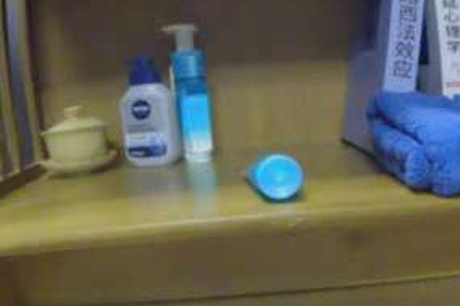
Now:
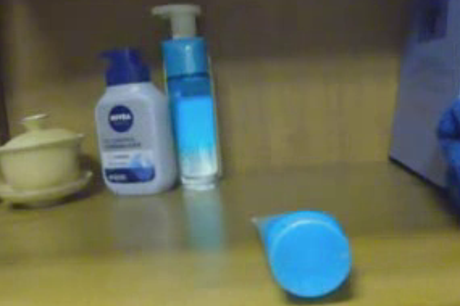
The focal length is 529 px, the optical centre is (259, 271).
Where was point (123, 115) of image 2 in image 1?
[142, 107]
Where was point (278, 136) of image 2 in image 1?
[257, 122]
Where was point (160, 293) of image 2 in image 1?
[192, 205]
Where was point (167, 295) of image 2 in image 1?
[196, 205]
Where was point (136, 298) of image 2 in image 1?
[178, 207]
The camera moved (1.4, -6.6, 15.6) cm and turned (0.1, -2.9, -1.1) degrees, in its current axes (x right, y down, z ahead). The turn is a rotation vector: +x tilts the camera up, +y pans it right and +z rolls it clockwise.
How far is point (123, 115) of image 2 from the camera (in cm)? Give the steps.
Same point in image 1: (142, 107)
Lens distortion: too large to triangulate
Depth by eye: about 40.7 cm
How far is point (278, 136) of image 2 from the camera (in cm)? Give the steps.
Same point in image 1: (257, 122)
Lens distortion: too large to triangulate
Depth by eye: about 50.6 cm
